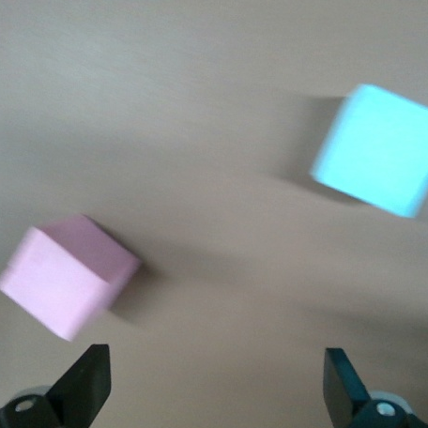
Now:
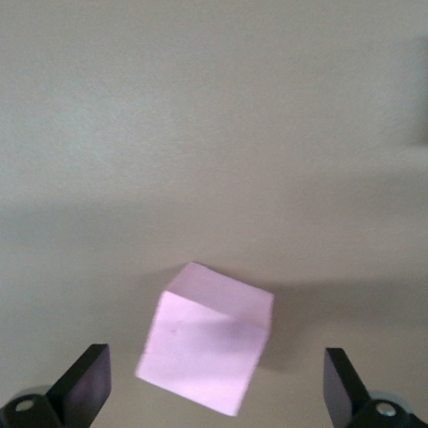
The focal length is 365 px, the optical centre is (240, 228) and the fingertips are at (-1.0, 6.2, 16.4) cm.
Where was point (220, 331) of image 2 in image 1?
[73, 272]
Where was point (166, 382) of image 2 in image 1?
[21, 299]
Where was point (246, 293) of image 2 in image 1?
[113, 252]
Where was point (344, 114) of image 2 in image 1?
[230, 134]
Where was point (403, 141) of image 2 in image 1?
[267, 170]
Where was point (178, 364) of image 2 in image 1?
[34, 289]
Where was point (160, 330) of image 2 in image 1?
[25, 258]
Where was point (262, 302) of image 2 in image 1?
[122, 262]
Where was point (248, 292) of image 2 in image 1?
[115, 252]
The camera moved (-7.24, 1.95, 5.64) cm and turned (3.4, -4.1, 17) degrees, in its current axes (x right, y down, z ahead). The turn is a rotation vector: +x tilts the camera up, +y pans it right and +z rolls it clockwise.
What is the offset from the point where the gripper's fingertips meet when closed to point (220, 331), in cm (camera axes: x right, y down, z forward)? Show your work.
In image 1: (73, 272)
Lens distortion: small
With the camera's turn undone = (73, 272) rotated by (-3.4, 4.1, -17) degrees = (124, 335)
Disparity in x = 124 − 220 = -96 px
Pixels from centre = 124 − 240 = -116 px
Depth = (focal length × move right − pixels from centre × move ahead) / disparity = (365 × (-7.24) − (-116) × 5.64) / (-96) = (-2642.6 − (-654.24)) / (-96) = -1988.36 / (-96) = 20.7 cm
Right of the camera = (x − centre x) × depth / focal length = (220 − 240) × 20.7 / 365 = -1.1 cm
Down from the camera = (y − centre y) × depth / focal length = (331 − 228) × 20.7 / 365 = 5.8 cm
Offset = (right, down, depth) − fingertips = (-1.1, 5.8, 20.7) − (-1.0, 6.2, 16.4) = (-0.1, -0.4, 4.3) cm
Between the fingers? no
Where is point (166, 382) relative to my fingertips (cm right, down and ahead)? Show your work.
In image 1: (21, 299)
Lens distortion: small
With the camera's turn undone = (21, 299) rotated by (-3.4, 4.1, -17) degrees = (84, 375)
Disparity in x = 84 − 166 = -82 px
Pixels from centre = 84 − 240 = -156 px
Depth = (focal length × move right − pixels from centre × move ahead) / disparity = (365 × (-7.24) − (-156) × 5.64) / (-82) = (-2642.6 − (-879.84)) / (-82) = -1762.76 / (-82) = 21.5 cm
Right of the camera = (x − centre x) × depth / focal length = (166 − 240) × 21.5 / 365 = -4.4 cm
Down from the camera = (y − centre y) × depth / focal length = (382 − 228) × 21.5 / 365 = 9.1 cm
Offset = (right, down, depth) − fingertips = (-4.4, 9.1, 21.5) − (-1.0, 6.2, 16.4) = (-3.4, 2.9, 5.1) cm
Between the fingers? no
